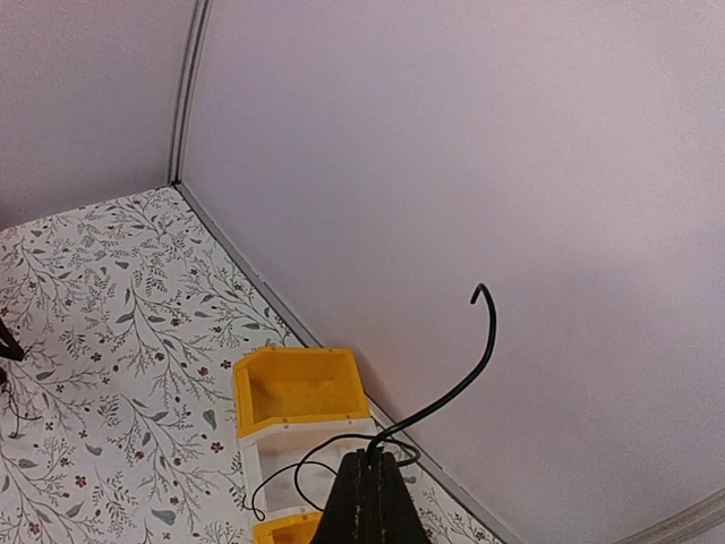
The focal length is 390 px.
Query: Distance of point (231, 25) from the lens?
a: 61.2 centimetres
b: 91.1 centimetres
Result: a
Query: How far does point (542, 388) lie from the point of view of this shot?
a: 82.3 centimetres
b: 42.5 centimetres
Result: b
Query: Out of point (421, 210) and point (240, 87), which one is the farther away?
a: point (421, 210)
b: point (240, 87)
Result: b
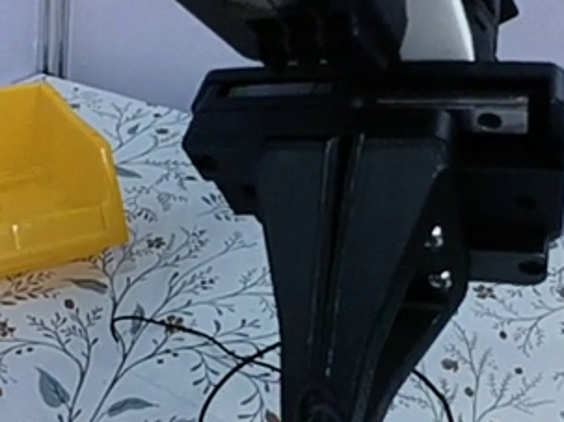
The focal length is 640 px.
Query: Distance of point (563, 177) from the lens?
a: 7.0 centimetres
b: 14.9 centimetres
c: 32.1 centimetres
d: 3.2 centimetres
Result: b
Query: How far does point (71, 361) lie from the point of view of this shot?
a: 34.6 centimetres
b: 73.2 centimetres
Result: a
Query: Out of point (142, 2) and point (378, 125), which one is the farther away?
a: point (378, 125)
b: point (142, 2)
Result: b
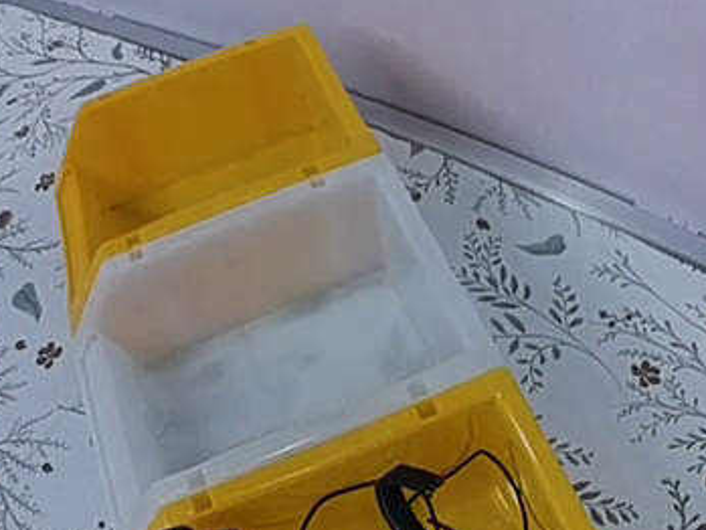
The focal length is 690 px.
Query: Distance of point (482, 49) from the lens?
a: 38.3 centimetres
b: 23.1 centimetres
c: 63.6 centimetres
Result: a
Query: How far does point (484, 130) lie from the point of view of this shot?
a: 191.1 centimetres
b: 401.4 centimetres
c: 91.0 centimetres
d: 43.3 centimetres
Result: d
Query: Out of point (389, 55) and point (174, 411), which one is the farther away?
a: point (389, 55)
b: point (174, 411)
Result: a
